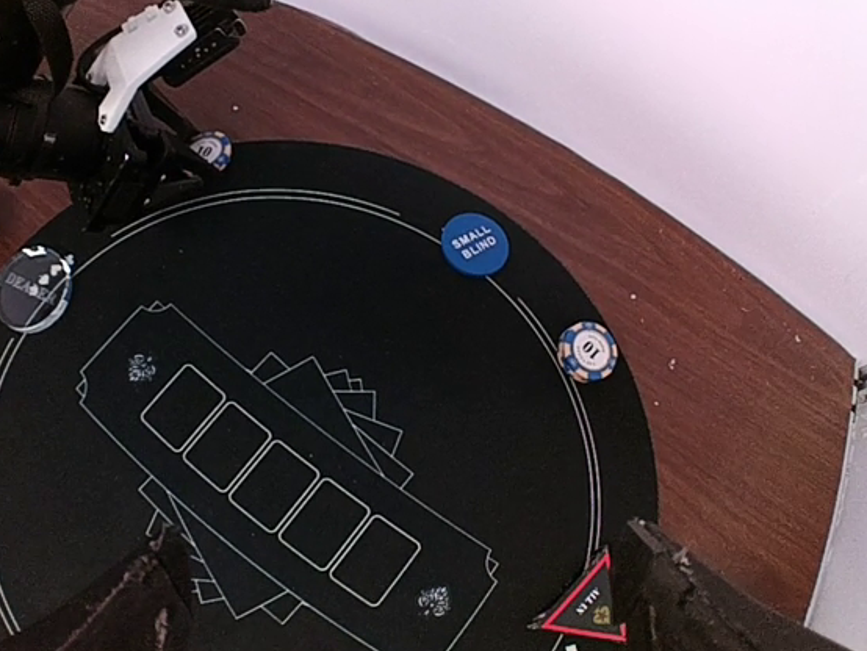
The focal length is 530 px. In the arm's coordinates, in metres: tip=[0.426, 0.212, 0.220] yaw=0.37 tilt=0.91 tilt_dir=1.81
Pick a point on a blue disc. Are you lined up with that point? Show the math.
Blue disc: at (473, 241)
Going straight down, the gripper lands at: (348, 549)
Error right in the image ≈ 0.081 m
Error up in the image ≈ 0.200 m
Image right, in the arm's axes = (cos(yaw), sin(yaw)) = (cos(0.37), sin(0.37)) = (0.932, 0.362)
Image up, in the arm's axes = (-sin(yaw), cos(yaw)) = (-0.362, 0.932)
Move = error right × image right + error up × image up = 0.081 × (0.932, 0.362) + 0.200 × (-0.362, 0.932) = (0.003, 0.216) m
Target = tip + move = (0.426, 0.212) + (0.003, 0.216) = (0.429, 0.428) m
Distance to move = √(0.003² + 0.216²) = 0.216 m
Lined up (within 0.02 m)? 0.216 ≥ 0.02, so no
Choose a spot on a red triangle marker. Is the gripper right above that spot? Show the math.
Red triangle marker: at (584, 612)
Going straight down, the gripper lands at: (348, 549)
Error right in the image ≈ 0.138 m
Error up in the image ≈ -0.047 m
Image right, in the arm's axes = (cos(yaw), sin(yaw)) = (cos(0.37), sin(0.37)) = (0.932, 0.362)
Image up, in the arm's axes = (-sin(yaw), cos(yaw)) = (-0.362, 0.932)
Move = error right × image right + error up × image up = 0.138 × (0.932, 0.362) + (-0.047) × (-0.362, 0.932) = (0.146, 0.006) m
Target = tip + move = (0.426, 0.212) + (0.146, 0.006) = (0.572, 0.218) m
Distance to move = √(0.146² + 0.006²) = 0.146 m
Lined up (within 0.02 m)? 0.146 ≥ 0.02, so no
